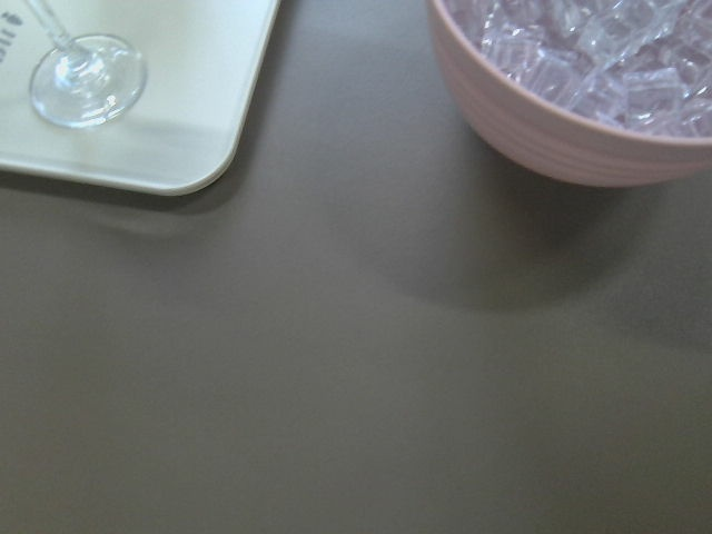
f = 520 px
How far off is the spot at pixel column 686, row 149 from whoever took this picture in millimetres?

195

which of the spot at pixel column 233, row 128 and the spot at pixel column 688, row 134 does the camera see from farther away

spot at pixel column 233, row 128

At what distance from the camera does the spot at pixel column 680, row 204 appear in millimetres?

301

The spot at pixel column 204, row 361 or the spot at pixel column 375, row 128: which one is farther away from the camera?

spot at pixel column 375, row 128

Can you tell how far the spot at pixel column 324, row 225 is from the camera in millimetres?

299

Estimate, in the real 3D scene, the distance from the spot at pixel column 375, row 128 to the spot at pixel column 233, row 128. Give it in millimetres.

88

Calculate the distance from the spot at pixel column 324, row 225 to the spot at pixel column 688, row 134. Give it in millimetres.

191

